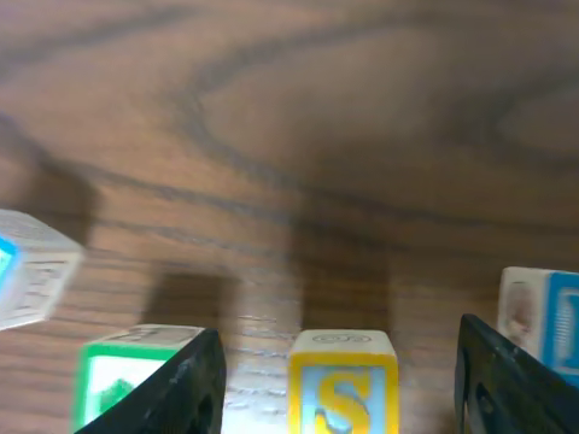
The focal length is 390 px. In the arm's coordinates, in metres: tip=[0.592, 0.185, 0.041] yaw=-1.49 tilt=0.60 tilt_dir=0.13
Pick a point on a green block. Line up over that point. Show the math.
Green block: pixel (121, 357)
Where the gripper would land: (331, 351)
Gap right in the image ≈ -0.057 m
Gap up in the image ≈ -0.002 m
Image right, in the arm's axes = (cos(yaw), sin(yaw)) = (cos(-1.49), sin(-1.49)) = (0.081, -0.997)
Image up, in the arm's axes = (-sin(yaw), cos(yaw)) = (0.997, 0.081)
Move = gap right · image right + gap up · image up = -0.057 · (0.081, -0.997) + (-0.002) · (0.997, 0.081) = (-0.007, 0.057) m
New position = tip + move = (0.592, 0.185) + (-0.007, 0.057) = (0.585, 0.242) m
Distance to move = √((-0.007)² + 0.057²) = 0.057 m
Lined up to begin with (within 0.02 m)? 0.057 ≥ 0.02, so no
